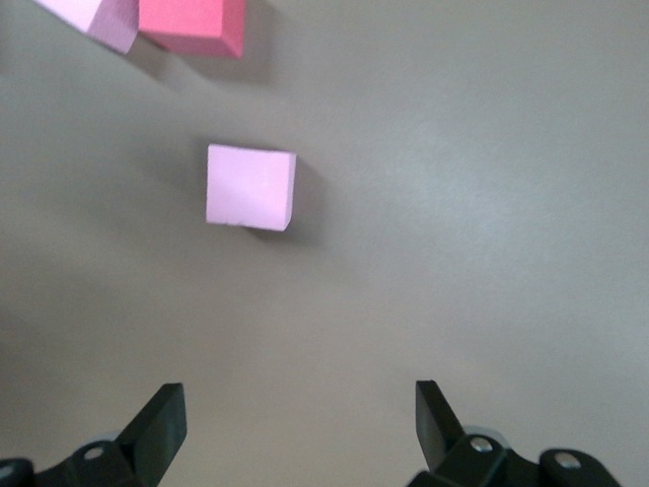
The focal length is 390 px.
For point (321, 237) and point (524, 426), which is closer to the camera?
point (321, 237)

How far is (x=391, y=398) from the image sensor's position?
400 millimetres

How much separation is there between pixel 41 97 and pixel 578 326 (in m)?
0.540

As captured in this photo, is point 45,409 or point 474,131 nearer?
point 474,131

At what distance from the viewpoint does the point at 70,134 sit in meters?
0.346

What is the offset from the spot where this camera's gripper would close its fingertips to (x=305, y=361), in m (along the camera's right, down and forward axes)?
(-0.010, 0.057, 0.228)

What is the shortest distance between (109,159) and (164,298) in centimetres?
13.8

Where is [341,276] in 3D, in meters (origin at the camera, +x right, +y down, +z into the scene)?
(0.014, 0.030, 0.373)

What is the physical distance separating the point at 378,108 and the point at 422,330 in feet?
0.698

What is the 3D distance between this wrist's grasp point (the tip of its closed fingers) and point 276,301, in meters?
0.219

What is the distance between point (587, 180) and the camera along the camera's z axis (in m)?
0.351

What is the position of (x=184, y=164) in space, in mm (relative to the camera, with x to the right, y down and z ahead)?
(-129, -72, 352)

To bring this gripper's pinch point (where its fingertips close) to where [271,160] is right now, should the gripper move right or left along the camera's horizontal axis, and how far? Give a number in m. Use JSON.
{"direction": "left", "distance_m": 0.031}

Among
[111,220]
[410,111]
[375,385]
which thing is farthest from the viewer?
[375,385]

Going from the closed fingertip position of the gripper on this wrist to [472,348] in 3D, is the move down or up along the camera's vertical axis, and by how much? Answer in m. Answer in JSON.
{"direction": "down", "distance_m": 0.043}

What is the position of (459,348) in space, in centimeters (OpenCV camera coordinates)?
(13.2, 10.3, 38.8)

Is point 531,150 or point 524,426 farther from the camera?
point 524,426

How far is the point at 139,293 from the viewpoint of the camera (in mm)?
379

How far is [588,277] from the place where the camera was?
371mm

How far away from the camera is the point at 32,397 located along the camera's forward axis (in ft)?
1.326

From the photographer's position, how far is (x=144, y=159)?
351mm

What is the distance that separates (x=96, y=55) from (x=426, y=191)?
31.0 centimetres

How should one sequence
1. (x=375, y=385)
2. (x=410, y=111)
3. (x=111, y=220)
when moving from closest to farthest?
(x=410, y=111)
(x=111, y=220)
(x=375, y=385)

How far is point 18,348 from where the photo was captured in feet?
1.287

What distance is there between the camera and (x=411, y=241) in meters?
0.365

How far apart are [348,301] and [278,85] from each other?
20.6 centimetres

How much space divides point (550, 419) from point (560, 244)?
18.7 cm
